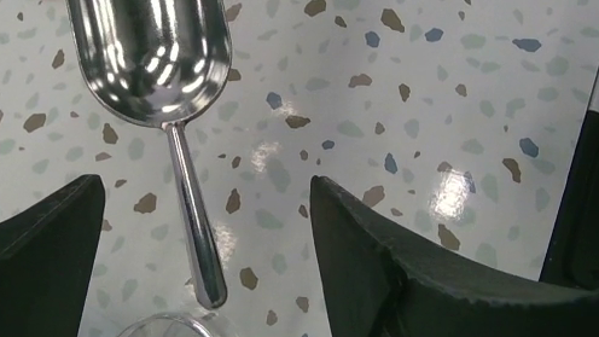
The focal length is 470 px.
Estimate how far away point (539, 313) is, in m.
0.04
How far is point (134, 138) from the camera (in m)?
0.39
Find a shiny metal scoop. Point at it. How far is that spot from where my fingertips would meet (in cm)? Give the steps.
Where the fingertips would meet: at (205, 185), depth ≈ 14.8 cm
Shiny metal scoop: at (149, 24), depth ≈ 17.7 cm
Ahead = object depth - fingertip depth = 17.7 - 14.8 = 2.9 cm
Right of the fingertips ≈ -2.3 cm
Down from the fingertips ≈ -5.6 cm
Total distance = sqrt(ahead^2 + right^2 + down^2) = sqrt(2.9^2 + (-2.3)^2 + (-5.6)^2) = 6.7 cm
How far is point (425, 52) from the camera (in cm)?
39.2
